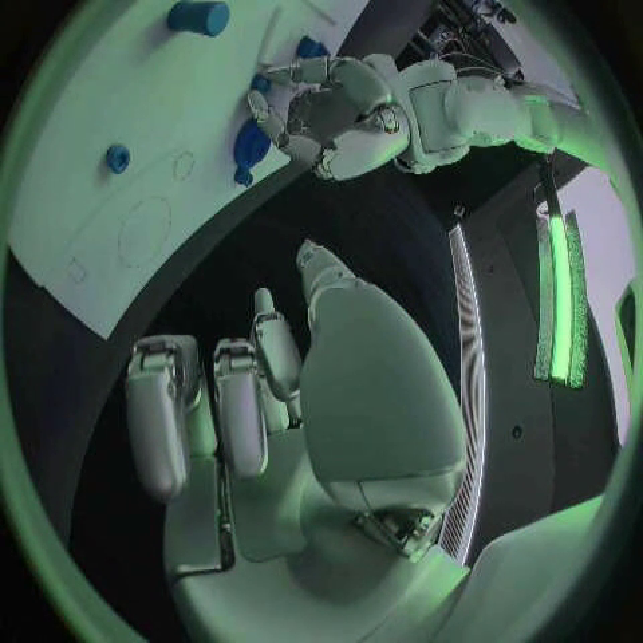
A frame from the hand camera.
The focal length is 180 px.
Please verify whether the lens is less than 30 centimetres from the surface at x=209, y=162.
A: No
B: Yes

B

Checking: how far is the surface at x=215, y=197 from my camera right now?
A: 19.4 centimetres
B: 8.9 centimetres

A

The surface at x=215, y=197 and the surface at x=284, y=162: distance?
A: 9.9 centimetres
B: 36.3 centimetres
C: 18.9 centimetres
D: 69.6 centimetres

C

